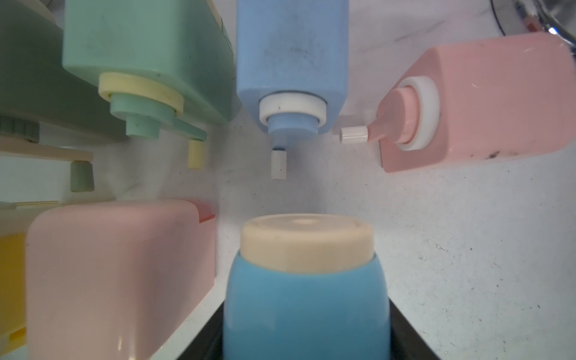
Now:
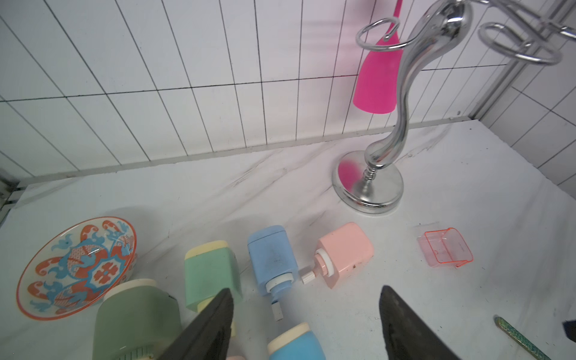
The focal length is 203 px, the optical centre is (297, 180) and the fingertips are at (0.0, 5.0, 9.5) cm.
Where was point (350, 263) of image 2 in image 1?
[486, 145]
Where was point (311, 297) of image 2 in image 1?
[344, 168]
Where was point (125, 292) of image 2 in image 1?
out of view
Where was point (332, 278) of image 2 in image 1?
[413, 156]
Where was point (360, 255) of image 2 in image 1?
[525, 135]
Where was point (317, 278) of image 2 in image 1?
[369, 145]
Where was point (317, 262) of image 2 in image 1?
[398, 108]
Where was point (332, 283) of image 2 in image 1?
[405, 165]
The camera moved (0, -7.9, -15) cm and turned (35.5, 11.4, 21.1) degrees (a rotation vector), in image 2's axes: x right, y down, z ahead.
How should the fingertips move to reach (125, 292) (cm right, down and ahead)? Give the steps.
In image 1: out of view, so can't triangulate
Depth ≈ 21.3 cm
Right of the camera ≈ -18.3 cm
Down from the camera ≈ 11.1 cm
From the fingertips = (right, down, depth) − fingertips = (-18.3, 11.1, 21.3) − (0.0, 5.0, 9.5) = (-18.3, 6.1, 11.8) cm
Between the fingers? no
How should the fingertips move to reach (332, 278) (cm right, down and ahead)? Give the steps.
In image 1: (413, 156)
Lens distortion: small
With the camera's turn undone = (413, 156) rotated by (-35.5, -11.4, -21.1) degrees = (377, 250)
Disparity in x = 377 − 332 = 45 px
Pixels from centre = 377 − 297 = 80 px
Depth = (focal length × move right − pixels from centre × move ahead) / disparity = (203 × 0 − 80 × (-15)) / 45 = (0 − (-1200)) / 45 = 1200 / 45 = 26.7 cm
Right of the camera ≈ 4.5 cm
Down from the camera ≈ 12.1 cm
From the fingertips = (right, down, depth) − fingertips = (4.5, 12.1, 26.7) − (0.0, 5.0, 9.5) = (4.5, 7.1, 17.2) cm
Between the fingers? no
